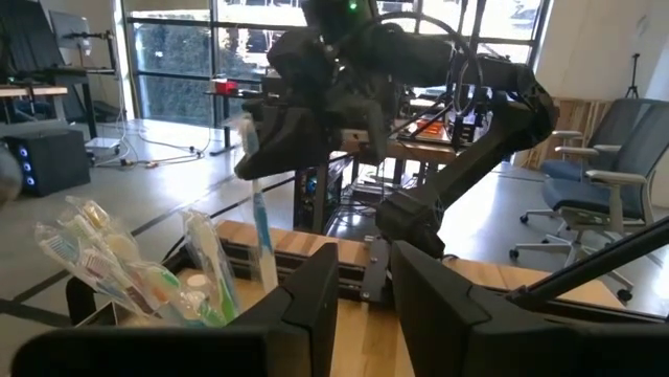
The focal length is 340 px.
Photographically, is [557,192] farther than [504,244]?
No

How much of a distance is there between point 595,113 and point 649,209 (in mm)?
2522

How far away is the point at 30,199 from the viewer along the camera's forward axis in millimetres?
2688

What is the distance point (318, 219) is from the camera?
2108 mm

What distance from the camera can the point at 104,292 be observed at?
0.345 meters

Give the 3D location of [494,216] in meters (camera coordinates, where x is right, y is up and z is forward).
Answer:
(1.418, -0.220, 3.024)

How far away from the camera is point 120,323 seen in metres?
0.373

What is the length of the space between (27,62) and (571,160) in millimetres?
4852

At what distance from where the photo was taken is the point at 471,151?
20.58 inches

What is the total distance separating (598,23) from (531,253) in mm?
2861

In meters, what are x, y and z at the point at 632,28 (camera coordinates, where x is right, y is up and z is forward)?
(3.088, 1.695, 3.498)

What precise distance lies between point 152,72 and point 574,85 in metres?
5.353

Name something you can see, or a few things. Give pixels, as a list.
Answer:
- blue handle (259, 226)

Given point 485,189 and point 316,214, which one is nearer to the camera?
point 316,214

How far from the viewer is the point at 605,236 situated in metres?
2.651

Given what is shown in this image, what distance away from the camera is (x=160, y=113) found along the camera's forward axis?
485.8cm

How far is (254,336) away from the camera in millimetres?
35
